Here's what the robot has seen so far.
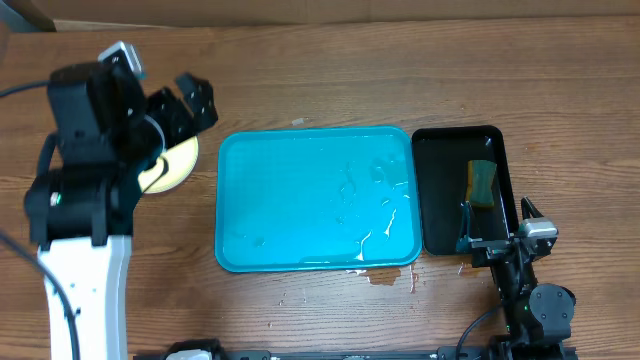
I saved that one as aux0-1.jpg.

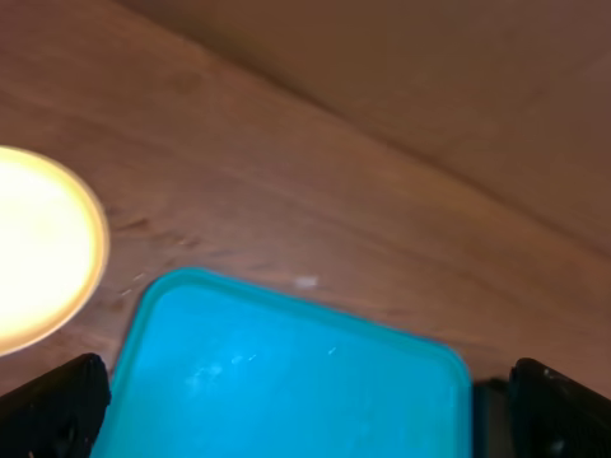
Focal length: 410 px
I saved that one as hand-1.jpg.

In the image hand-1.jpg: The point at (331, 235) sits 21 in from the camera.
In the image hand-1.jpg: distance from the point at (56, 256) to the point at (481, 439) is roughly 20 in
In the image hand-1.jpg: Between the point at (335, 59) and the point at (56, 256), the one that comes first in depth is the point at (56, 256).
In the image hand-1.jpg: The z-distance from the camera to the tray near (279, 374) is 17 in.
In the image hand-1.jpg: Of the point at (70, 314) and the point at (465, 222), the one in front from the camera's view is the point at (70, 314).
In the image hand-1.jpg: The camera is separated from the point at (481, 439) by 20 in.
